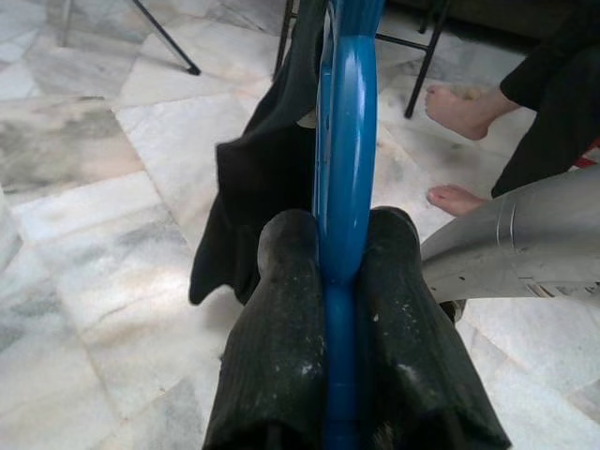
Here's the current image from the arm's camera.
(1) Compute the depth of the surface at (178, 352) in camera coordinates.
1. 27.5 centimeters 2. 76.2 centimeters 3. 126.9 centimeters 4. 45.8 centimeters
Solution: 2.
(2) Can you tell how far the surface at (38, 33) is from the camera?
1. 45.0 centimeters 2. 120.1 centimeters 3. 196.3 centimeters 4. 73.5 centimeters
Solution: 2.
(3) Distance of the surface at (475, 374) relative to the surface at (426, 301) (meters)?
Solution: 0.014 meters
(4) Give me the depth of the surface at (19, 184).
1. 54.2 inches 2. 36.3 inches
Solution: 2.
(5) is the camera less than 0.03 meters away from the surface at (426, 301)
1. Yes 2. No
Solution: 2.
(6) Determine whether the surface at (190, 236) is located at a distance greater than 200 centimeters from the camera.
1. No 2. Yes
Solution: 1.
